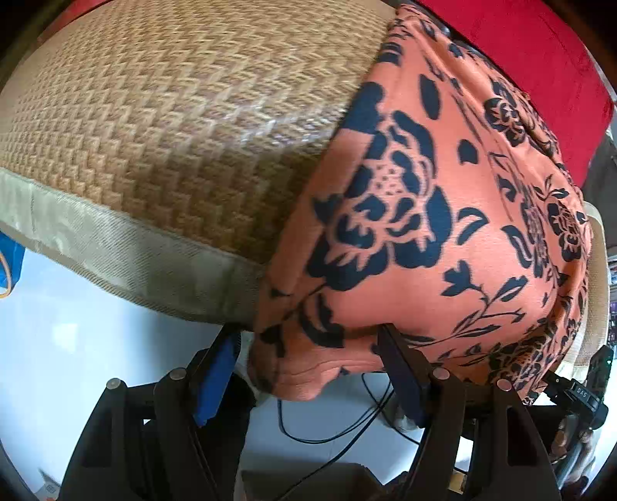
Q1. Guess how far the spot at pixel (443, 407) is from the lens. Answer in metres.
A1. Approx. 0.05 metres.

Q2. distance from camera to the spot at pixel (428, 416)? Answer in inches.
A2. Approx. 2 inches.

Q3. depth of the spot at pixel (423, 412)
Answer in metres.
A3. Approx. 0.06 metres.

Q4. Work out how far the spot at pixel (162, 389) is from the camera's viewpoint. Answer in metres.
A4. Approx. 0.06 metres.

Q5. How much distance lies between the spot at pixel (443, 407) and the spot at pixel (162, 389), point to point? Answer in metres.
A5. Approx. 0.09 metres.

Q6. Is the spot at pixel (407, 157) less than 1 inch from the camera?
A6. No.

